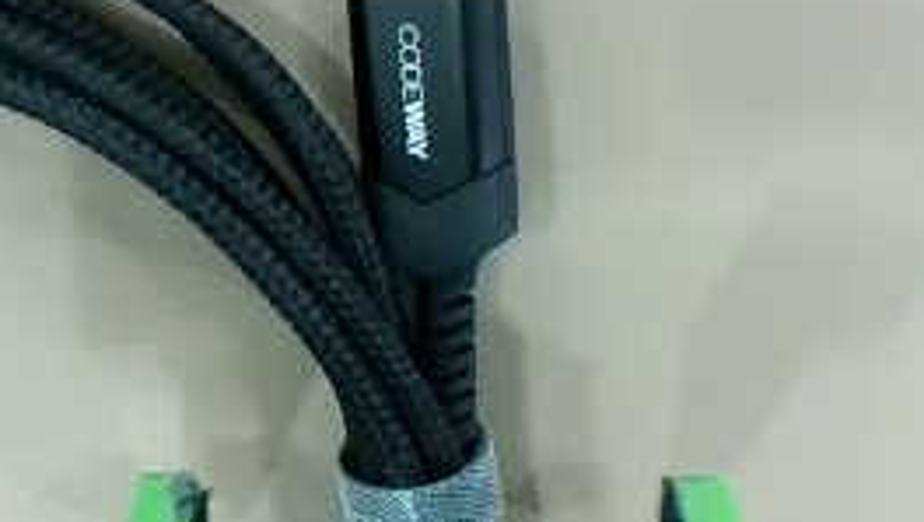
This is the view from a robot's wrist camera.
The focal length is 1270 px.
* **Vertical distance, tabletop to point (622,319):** 0 cm
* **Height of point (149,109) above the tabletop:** 2 cm
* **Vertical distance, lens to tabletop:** 15 cm
